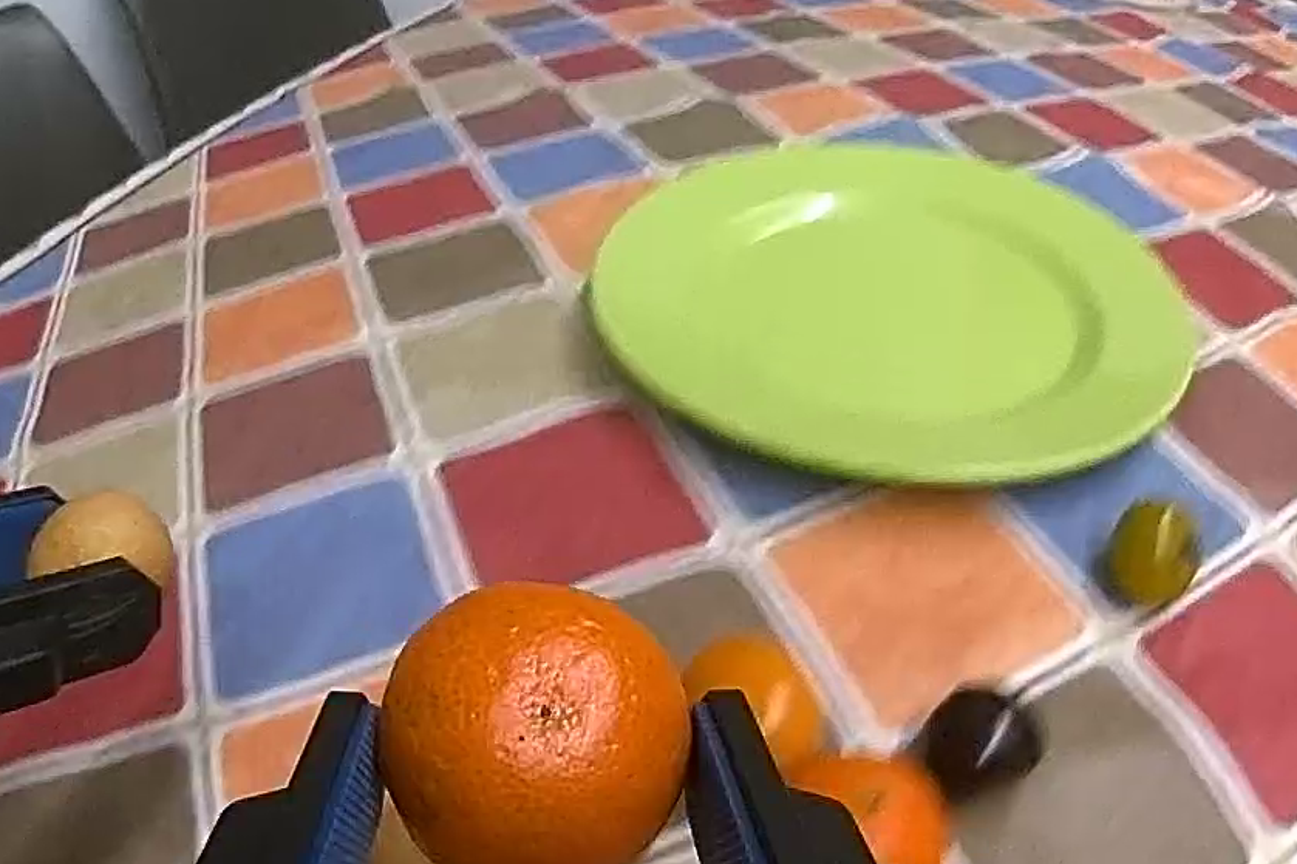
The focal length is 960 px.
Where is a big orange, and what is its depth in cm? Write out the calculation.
Location: (532, 708)
Endpoints: (379, 735), (688, 735)
Size in the image = 688 - 379 = 309 px
Real size ~ 3.7 cm
Distance = focal length * real size / size in the image = 960 * 3.7 / 309 = 11.5 cm
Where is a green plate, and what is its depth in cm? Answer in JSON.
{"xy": [849, 311], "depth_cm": 32.6}
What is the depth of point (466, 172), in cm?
46.8
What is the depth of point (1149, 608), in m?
0.21
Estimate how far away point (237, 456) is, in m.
0.32
